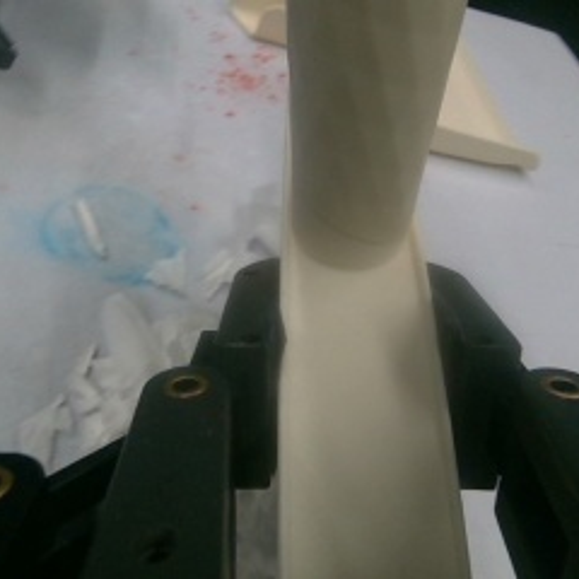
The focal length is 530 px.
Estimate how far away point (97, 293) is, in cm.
17.9
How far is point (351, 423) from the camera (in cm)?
8.0
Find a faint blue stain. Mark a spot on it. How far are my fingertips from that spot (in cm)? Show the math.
Where the fingertips would meet: at (344, 319), depth ≈ 11.2 cm
Faint blue stain: at (136, 227), depth ≈ 20.0 cm
Forward = object depth − fingertip depth = 20.0 − 11.2 = 8.8 cm
Right of the fingertips ≈ -7.2 cm
Down from the fingertips ≈ -3.0 cm
Distance = √(forward² + right² + down²) = √(8.8² + (-7.2)² + (-3.0)²) = 11.8 cm
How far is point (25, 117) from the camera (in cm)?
21.3
